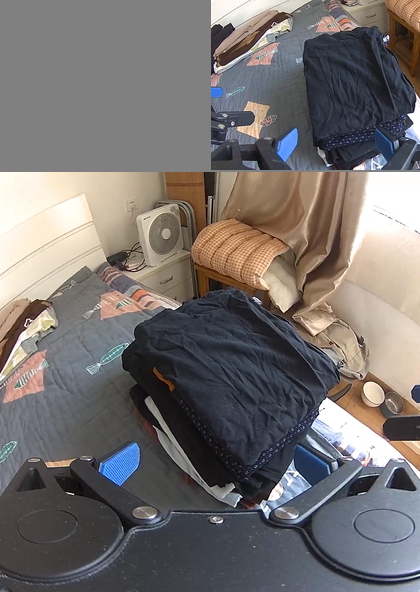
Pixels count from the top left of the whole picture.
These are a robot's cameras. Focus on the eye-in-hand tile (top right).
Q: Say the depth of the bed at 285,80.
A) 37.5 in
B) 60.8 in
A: A) 37.5 in
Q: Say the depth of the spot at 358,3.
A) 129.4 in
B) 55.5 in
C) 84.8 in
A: B) 55.5 in
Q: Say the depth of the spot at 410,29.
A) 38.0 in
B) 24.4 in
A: A) 38.0 in
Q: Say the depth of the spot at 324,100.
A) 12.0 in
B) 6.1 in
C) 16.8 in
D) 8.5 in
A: C) 16.8 in
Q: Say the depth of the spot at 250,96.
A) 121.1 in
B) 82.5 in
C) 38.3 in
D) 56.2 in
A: C) 38.3 in
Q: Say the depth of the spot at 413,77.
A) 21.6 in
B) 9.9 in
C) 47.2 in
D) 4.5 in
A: C) 47.2 in
